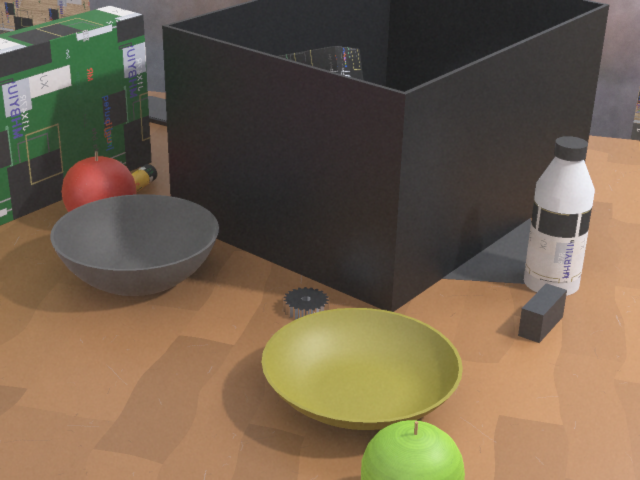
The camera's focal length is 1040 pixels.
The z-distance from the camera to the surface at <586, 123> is 1222 mm.
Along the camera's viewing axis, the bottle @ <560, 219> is 988 mm out.
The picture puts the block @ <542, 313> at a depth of 941 mm.
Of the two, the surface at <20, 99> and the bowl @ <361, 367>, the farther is the surface at <20, 99>.
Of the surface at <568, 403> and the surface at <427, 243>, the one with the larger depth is the surface at <427, 243>.
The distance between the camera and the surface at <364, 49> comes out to 1338 mm.
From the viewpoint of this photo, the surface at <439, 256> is 1033 mm away.
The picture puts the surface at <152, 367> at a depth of 904 mm.
